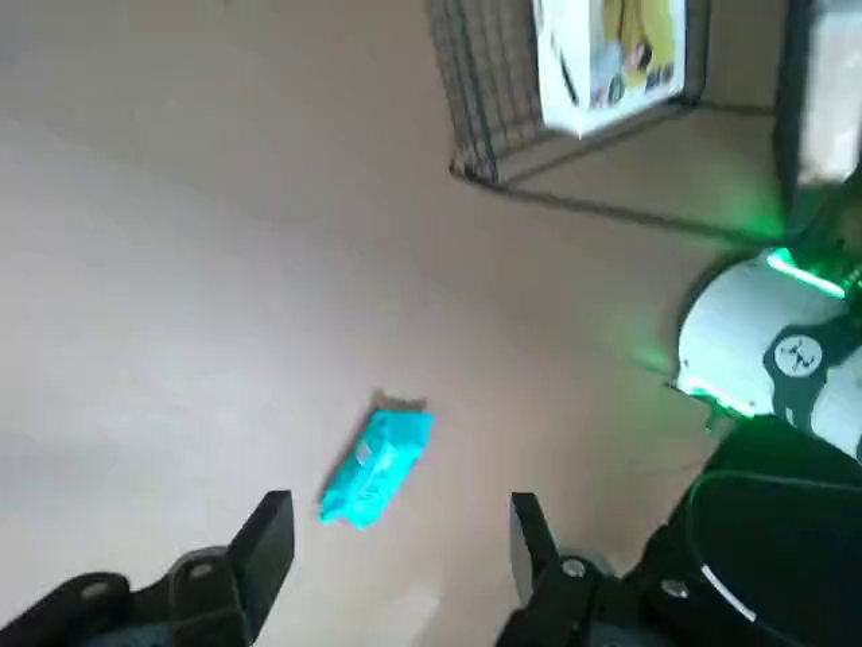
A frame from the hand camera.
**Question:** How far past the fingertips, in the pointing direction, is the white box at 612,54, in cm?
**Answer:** 19.1

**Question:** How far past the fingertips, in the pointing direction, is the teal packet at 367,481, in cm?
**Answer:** 27.2

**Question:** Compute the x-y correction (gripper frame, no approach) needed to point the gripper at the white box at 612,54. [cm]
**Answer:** right by 11.9; up by 20.2

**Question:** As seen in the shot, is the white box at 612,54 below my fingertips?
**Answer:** no

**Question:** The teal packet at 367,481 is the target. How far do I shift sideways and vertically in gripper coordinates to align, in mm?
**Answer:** left by 48; down by 109

